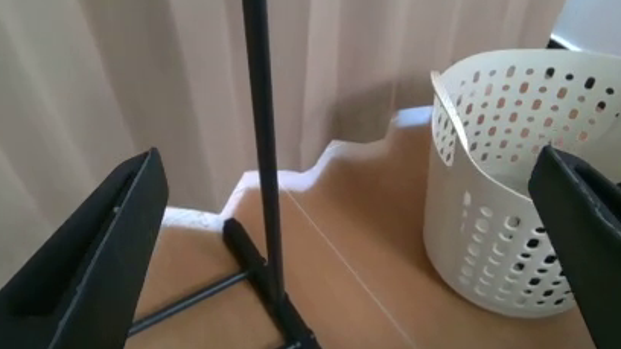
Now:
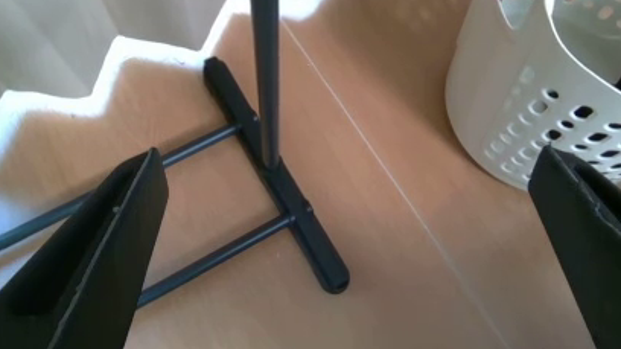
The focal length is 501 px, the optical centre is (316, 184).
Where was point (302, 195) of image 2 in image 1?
[305, 325]
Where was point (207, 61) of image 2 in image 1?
[226, 222]
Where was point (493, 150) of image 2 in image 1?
[465, 274]
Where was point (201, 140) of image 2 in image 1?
[219, 283]
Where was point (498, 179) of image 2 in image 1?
[476, 304]
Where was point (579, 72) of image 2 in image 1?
[498, 189]
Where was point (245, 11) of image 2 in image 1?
[257, 185]
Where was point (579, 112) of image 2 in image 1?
[510, 222]
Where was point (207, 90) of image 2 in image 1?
[226, 245]
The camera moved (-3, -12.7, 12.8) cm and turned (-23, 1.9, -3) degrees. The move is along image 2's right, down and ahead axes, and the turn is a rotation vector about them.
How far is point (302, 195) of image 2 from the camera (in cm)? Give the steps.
Same point in image 1: (305, 325)
Lens distortion: small
With the camera's turn undone = (305, 325) rotated by (23, -1.9, 3) degrees = (287, 119)
Shift in y = 119 - 195 = -76 px
Pixels from centre = 119 - 184 = -65 px
Depth = (focal length · move down - pixels from centre · move ahead) / shift = (501 · (-12.7) - (-65) · 12.8) / (-76) = (-6362.7 - (-832)) / (-76) = -5530.7 / (-76) = 72.8 cm
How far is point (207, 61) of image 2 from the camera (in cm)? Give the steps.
Same point in image 1: (226, 222)
Lens distortion: small
With the camera's turn undone = (226, 222) rotated by (23, -1.9, 3) degrees = (207, 9)
Shift in y = 9 - 61 = -52 px
Pixels from centre = 9 - 184 = -175 px
Depth = (focal length · move down - pixels from centre · move ahead) / shift = (501 · (-12.7) - (-175) · 12.8) / (-52) = (-6362.7 - (-2240)) / (-52) = -4122.7 / (-52) = 79.3 cm
